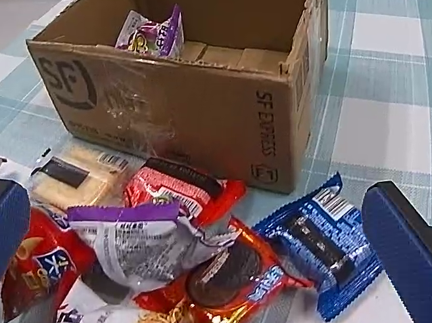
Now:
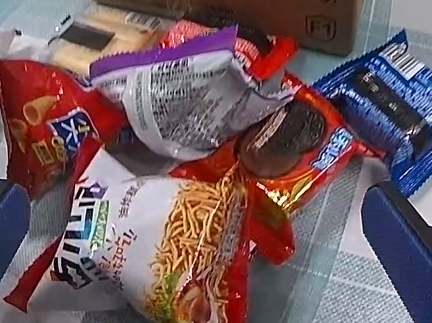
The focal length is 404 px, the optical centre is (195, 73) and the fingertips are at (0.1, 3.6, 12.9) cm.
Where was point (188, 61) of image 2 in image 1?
[143, 225]
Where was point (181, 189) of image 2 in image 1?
[139, 319]
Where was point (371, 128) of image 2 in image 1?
[301, 264]
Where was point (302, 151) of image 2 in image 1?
[240, 286]
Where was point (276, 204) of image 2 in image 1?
out of view
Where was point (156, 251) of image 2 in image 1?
out of view
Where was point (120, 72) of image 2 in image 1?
[91, 223]
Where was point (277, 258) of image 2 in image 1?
out of view
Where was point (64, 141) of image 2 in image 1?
[47, 272]
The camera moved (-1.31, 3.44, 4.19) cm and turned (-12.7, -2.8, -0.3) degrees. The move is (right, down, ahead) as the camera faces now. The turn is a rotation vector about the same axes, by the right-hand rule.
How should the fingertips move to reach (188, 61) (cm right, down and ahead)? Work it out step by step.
Same point in image 1: (143, 225)
Lens distortion: too large to triangulate
Depth: about 14.9 cm
Right of the camera = (x - centre x) * depth / focal length = (188 - 195) * 14.9 / 404 = -0.3 cm
Down from the camera = (y - centre y) * depth / focal length = (61 - 73) * 14.9 / 404 = -0.4 cm
From the fingertips = (right, down, depth) - fingertips = (-0.3, -0.4, 14.9) - (0.1, 3.6, 12.9) = (-0.4, -4.0, 2.0) cm
If I closed now, would that point be between the fingertips? no
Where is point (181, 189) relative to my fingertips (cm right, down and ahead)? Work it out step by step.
Same point in image 1: (139, 319)
Lens distortion: too large to triangulate
Depth: about 14.4 cm
Right of the camera: about -0.5 cm
Down from the camera: about 4.3 cm
From the fingertips = (right, down, depth) - fingertips = (-0.5, 4.3, 14.4) - (0.1, 3.6, 12.9) = (-0.6, 0.7, 1.5) cm
If I closed now, would that point be between the fingertips? maybe
